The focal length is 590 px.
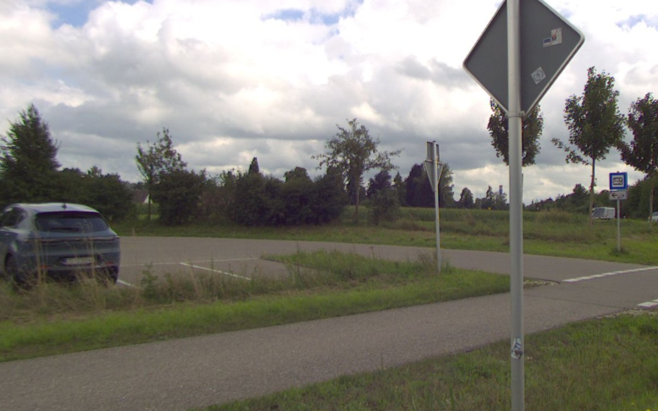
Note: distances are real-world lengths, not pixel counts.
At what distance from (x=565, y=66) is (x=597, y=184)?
75.8 ft

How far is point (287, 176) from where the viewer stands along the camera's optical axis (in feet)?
99.3

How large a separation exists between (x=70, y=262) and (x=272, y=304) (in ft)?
13.1

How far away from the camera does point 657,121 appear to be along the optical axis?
91.3 ft

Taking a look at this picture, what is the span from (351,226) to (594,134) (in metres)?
11.9

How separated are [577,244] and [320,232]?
1199cm

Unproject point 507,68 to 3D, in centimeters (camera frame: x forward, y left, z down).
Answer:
(360, -111, -82)

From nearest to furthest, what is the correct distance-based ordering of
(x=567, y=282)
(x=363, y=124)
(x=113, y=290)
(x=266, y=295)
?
(x=113, y=290) → (x=266, y=295) → (x=567, y=282) → (x=363, y=124)

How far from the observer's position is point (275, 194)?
3068cm

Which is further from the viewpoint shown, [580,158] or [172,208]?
[172,208]

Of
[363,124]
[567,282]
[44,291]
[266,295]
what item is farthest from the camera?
[363,124]

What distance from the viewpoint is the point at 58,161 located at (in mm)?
33734

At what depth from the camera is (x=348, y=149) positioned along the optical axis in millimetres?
29671

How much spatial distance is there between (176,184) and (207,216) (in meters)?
2.27

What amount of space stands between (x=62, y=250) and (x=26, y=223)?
2.83 ft

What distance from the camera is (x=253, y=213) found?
30.4 metres

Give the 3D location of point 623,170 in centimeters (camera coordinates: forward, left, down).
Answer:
(2024, -1047, -119)

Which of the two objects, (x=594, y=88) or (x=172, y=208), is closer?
(x=594, y=88)

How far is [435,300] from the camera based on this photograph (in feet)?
34.5

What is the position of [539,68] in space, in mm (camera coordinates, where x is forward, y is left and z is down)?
(3456, -1259, -788)

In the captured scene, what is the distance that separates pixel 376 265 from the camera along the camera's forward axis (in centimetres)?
1398

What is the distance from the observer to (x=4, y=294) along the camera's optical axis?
32.2 feet

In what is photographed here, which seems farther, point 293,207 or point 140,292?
point 293,207
